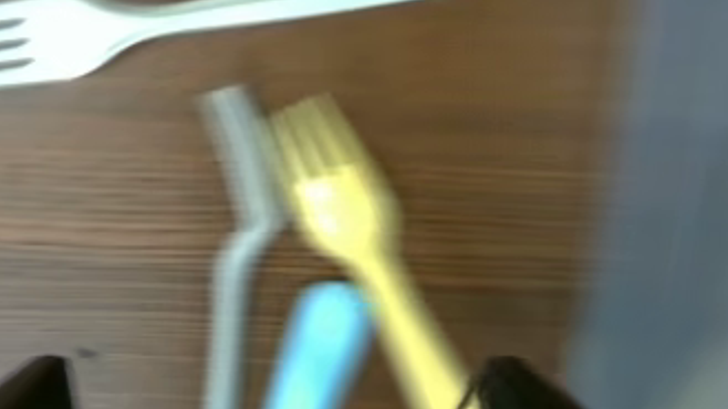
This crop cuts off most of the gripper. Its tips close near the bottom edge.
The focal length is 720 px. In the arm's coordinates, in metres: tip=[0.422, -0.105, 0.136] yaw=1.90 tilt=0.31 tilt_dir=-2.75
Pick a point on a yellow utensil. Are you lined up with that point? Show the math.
Yellow utensil: at (330, 177)
Going straight down, the gripper lands at: (291, 176)
Gap right in the picture ≈ 0.014 m
Gap up in the picture ≈ 0.000 m
Picture right, in the arm's axes = (cos(yaw), sin(yaw)) = (cos(1.90), sin(1.90)) = (-0.323, 0.946)
Picture up, in the arm's axes = (-sin(yaw), cos(yaw)) = (-0.946, -0.323)
Move = gap right × picture right + gap up × picture up = 0.014 × (-0.323, 0.946) + 0.000 × (-0.946, -0.323) = (-0.005, 0.013) m
Target = tip + move = (0.422, -0.105) + (-0.005, 0.013) = (0.417, -0.092) m
Length of the move = √((-0.005)² + 0.013²) = 0.014 m
Lined up (within 0.02 m)? 0.014 < 0.02, so yes
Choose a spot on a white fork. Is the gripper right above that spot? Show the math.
White fork: at (45, 38)
Going straight down, the gripper lands at: (291, 176)
Gap right in the picture ≈ -0.080 m
Gap up in the picture ≈ 0.043 m
Picture right, in the arm's axes = (cos(yaw), sin(yaw)) = (cos(1.90), sin(1.90)) = (-0.323, 0.946)
Picture up, in the arm's axes = (-sin(yaw), cos(yaw)) = (-0.946, -0.323)
Move = gap right × picture right + gap up × picture up = -0.080 × (-0.323, 0.946) + 0.043 × (-0.946, -0.323) = (-0.015, -0.090) m
Target = tip + move = (0.422, -0.105) + (-0.015, -0.090) = (0.407, -0.195) m
Length of the move = √((-0.015)² + (-0.090)²) = 0.091 m
Lined up (within 0.02 m)? 0.091 ≥ 0.02, so no
